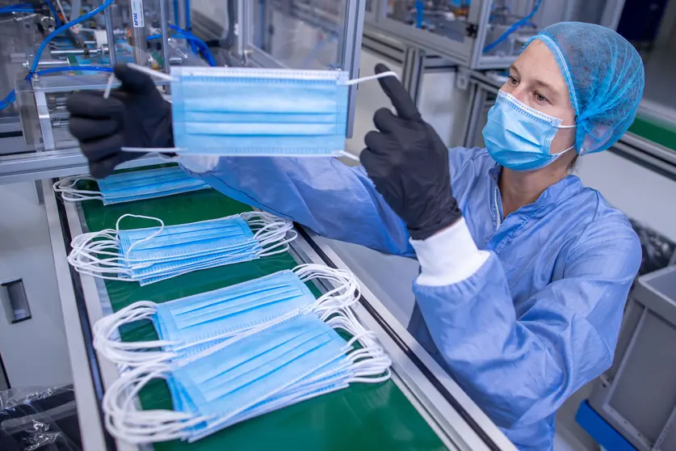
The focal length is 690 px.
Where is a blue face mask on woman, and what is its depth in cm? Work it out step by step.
Pixel: (520, 134)
Edges: (489, 112), (556, 158)
Size in pixels = √((556 - 489)² + (158 - 112)²) = 81 px
Physical size ≈ 11.8 cm
Distance = focal length · physical size / size in pixels = 690 · 11.8 / 81 = 100.5 cm
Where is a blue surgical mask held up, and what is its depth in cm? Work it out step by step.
Pixel: (258, 110)
Edges: (122, 149), (396, 76)
Size in pixels = √((396 - 122)² + (149 - 76)²) = 284 px
Physical size ≈ 32.3 cm
Distance = focal length · physical size / size in pixels = 690 · 32.3 / 284 = 78.5 cm
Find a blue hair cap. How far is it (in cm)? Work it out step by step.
Pixel: (596, 80)
Edges: (578, 22), (615, 141)
Size in pixels = √((615 - 578)² + (141 - 22)²) = 125 px
Physical size ≈ 17.5 cm
Distance = focal length · physical size / size in pixels = 690 · 17.5 / 125 = 96.6 cm
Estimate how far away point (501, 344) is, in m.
0.797
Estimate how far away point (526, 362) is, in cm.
81.2
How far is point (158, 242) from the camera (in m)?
0.961
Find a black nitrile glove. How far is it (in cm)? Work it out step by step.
Pixel: (410, 164)
Edges: (376, 65), (433, 233)
Size in pixels = √((433 - 376)² + (233 - 65)²) = 177 px
Physical size ≈ 19.8 cm
Distance = focal length · physical size / size in pixels = 690 · 19.8 / 177 = 77.2 cm
